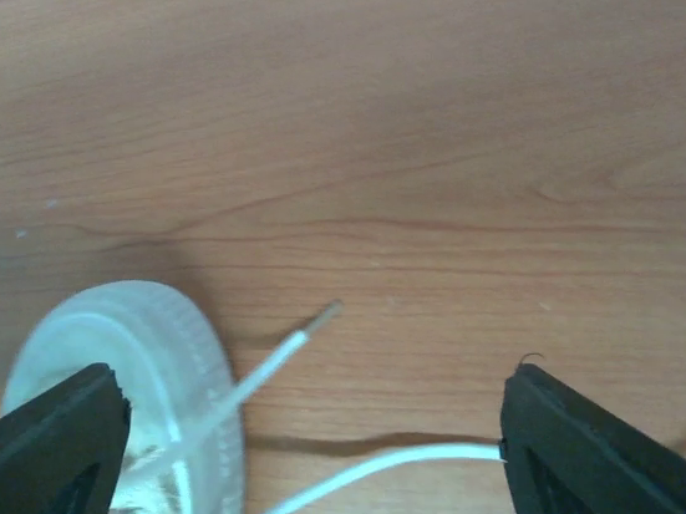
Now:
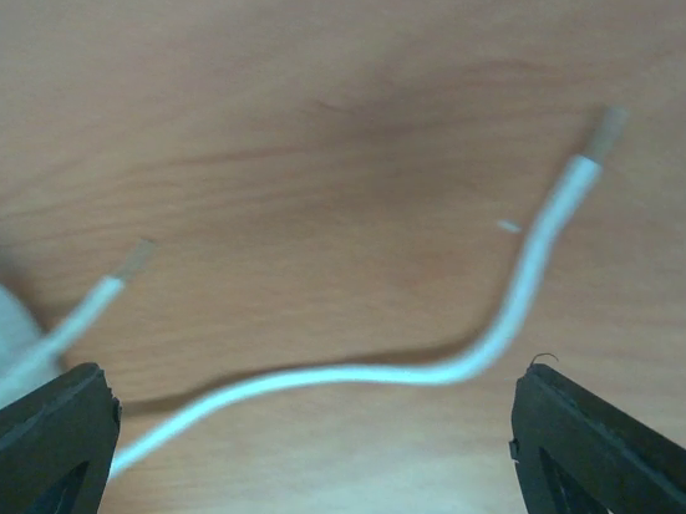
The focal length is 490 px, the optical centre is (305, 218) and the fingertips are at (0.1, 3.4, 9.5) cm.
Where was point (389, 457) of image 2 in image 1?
out of view
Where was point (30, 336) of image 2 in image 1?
[219, 359]
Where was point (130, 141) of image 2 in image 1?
[332, 191]
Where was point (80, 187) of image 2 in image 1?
[278, 225]
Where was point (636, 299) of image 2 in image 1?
out of view
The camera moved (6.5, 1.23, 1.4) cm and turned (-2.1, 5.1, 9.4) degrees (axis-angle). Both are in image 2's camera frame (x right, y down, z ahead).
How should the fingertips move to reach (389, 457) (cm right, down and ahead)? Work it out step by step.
In image 1: out of view, so can't triangulate
Depth ≈ 16.9 cm
Right of the camera = (x - centre x) * depth / focal length = (389 - 305) * 16.9 / 490 = 2.9 cm
Down from the camera = (y - centre y) * depth / focal length = (457 - 218) * 16.9 / 490 = 8.2 cm
Offset = (right, down, depth) - fingertips = (2.9, 8.2, 16.9) - (0.1, 3.4, 9.5) = (2.8, 4.8, 7.4) cm
Would closing now pinch that exact spot? no
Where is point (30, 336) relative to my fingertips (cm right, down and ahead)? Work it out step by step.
In image 1: (219, 359)
Lens distortion: small
Without the rotation = (219, 359) rotated by (2.1, -5.1, -9.4) degrees = (198, 358)
Shift in x = 198 - 30 = 168 px
Pixels from centre = 198 - 305 = -107 px
Depth = (focal length * move right - pixels from centre * move ahead) / shift = (490 * 6.5 - (-107) * 1.4) / 168 = (3185 - (-149.8)) / 168 = 3334.8 / 168 = 19.9 cm
Right of the camera ≈ -11.4 cm
Down from the camera ≈ 4.9 cm
Offset = (right, down, depth) - fingertips = (-11.4, 4.9, 19.9) - (0.1, 3.4, 9.5) = (-11.5, 1.5, 10.4) cm
Would closing now pinch that exact spot? no
